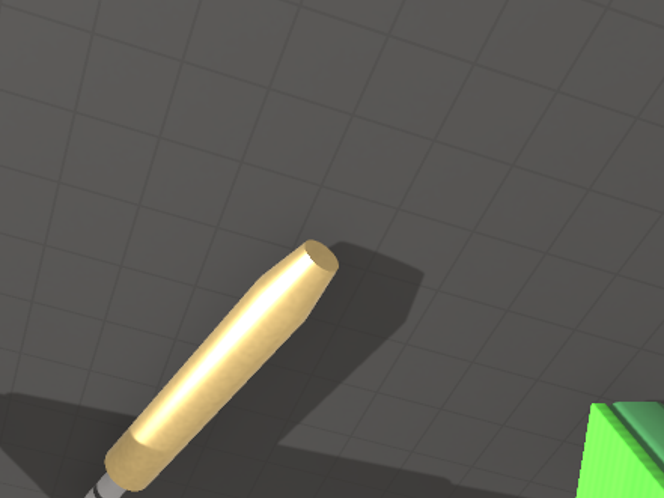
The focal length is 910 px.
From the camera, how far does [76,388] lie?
10.9cm

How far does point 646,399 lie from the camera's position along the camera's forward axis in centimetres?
11.3

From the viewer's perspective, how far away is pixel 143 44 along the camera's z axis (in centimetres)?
8.3

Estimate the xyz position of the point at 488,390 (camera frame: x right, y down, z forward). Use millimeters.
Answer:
(19, 17, 111)

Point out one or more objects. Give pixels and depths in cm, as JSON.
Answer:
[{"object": "plug", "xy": [211, 376], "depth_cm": 9.9}]

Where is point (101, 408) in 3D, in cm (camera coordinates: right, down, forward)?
(-2.9, 2.0, 11.1)

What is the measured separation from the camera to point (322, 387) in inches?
4.33

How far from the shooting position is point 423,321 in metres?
0.10

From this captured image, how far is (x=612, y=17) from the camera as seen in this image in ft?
0.27

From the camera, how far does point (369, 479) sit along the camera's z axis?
120mm

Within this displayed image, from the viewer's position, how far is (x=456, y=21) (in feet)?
0.27

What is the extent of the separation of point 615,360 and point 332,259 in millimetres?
38
